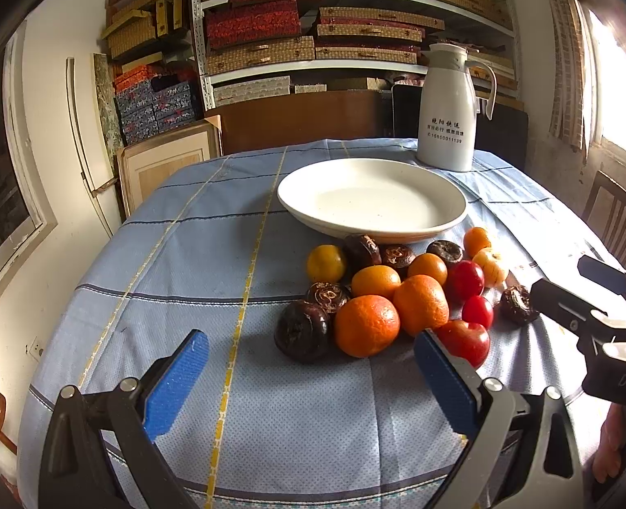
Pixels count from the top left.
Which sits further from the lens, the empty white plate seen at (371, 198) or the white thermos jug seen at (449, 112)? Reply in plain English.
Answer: For the white thermos jug seen at (449, 112) versus the empty white plate seen at (371, 198), the deeper object is the white thermos jug.
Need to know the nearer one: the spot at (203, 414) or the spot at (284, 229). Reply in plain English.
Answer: Between the spot at (203, 414) and the spot at (284, 229), the lens is nearest to the spot at (203, 414).
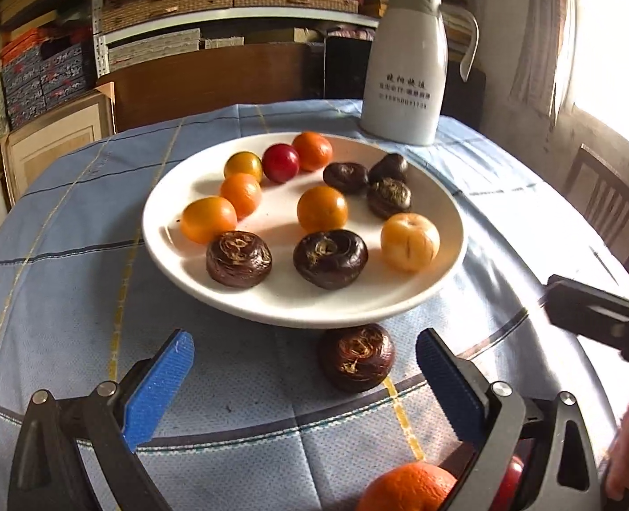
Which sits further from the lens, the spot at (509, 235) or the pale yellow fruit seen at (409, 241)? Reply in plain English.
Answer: For the pale yellow fruit seen at (409, 241) versus the spot at (509, 235), the deeper object is the spot at (509, 235).
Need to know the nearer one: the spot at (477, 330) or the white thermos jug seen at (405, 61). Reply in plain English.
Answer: Between the spot at (477, 330) and the white thermos jug seen at (405, 61), the lens is nearest to the spot at (477, 330).
